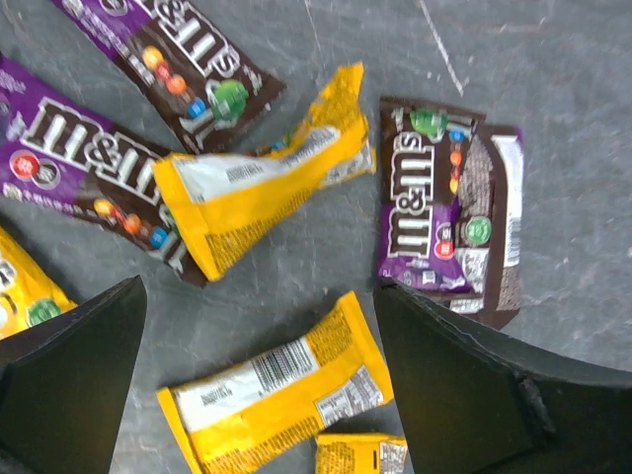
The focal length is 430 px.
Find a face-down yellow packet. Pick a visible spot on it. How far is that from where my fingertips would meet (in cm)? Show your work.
Where the fingertips would meet: pixel (258, 286), depth ≈ 15.0 cm
Face-down yellow packet: pixel (276, 391), depth ≈ 21.9 cm
Forward = object depth − fingertip depth = 21.9 − 15.0 = 6.9 cm
Right of the fingertips ≈ 0.9 cm
Down from the fingertips ≈ 6.2 cm
Straight-line distance = √(forward² + right² + down²) = √(6.9² + 0.9² + 6.2²) = 9.3 cm
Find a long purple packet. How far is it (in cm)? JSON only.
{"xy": [75, 164], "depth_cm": 19.1}
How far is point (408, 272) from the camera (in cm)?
25.3
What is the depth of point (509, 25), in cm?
28.5
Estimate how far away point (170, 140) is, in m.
0.22
